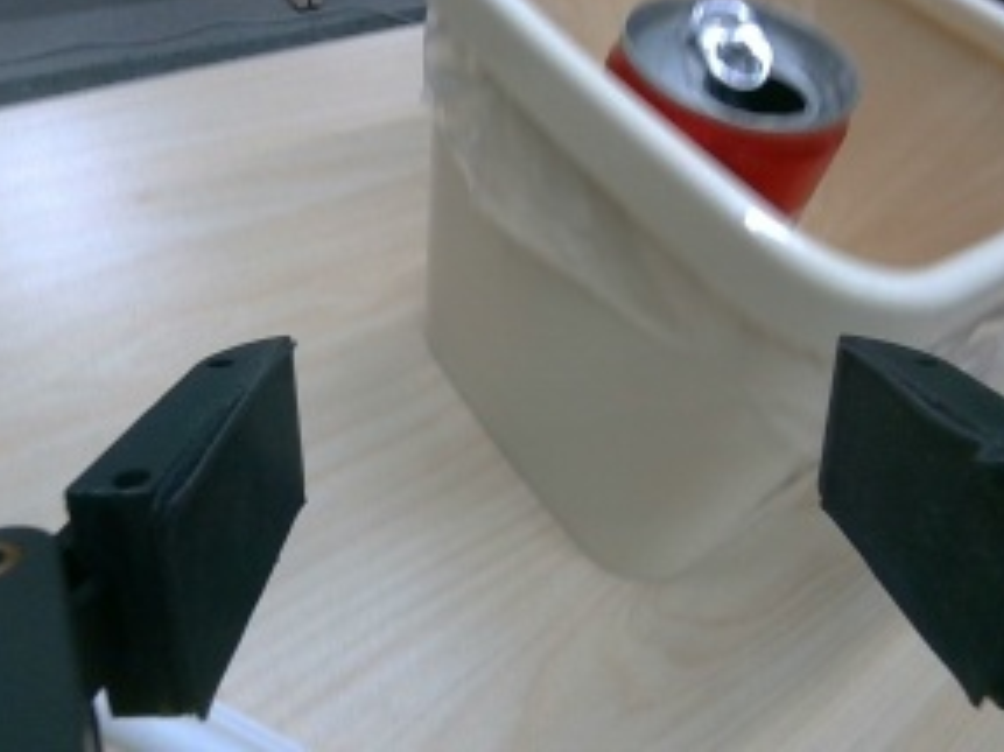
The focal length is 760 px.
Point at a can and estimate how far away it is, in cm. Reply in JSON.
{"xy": [732, 64], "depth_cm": 16.8}
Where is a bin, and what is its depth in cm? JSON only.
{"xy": [645, 306], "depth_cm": 17.0}
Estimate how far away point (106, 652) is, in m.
0.066
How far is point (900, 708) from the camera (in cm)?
23.8
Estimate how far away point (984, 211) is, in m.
0.244
